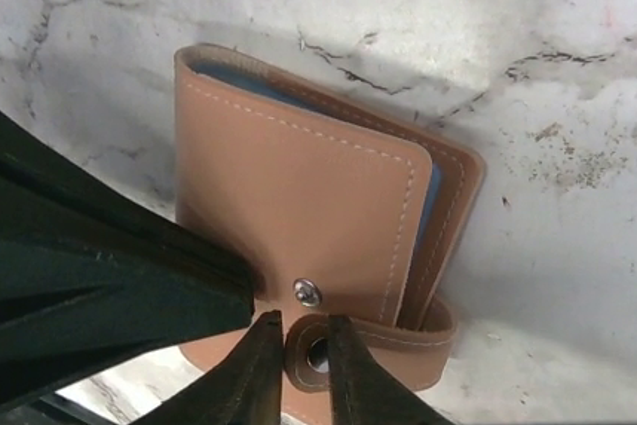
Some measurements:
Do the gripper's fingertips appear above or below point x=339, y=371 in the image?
above
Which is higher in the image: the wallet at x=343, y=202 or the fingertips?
the wallet at x=343, y=202
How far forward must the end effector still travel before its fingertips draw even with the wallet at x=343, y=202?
approx. 0.012 m
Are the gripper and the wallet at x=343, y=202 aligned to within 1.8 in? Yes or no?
yes
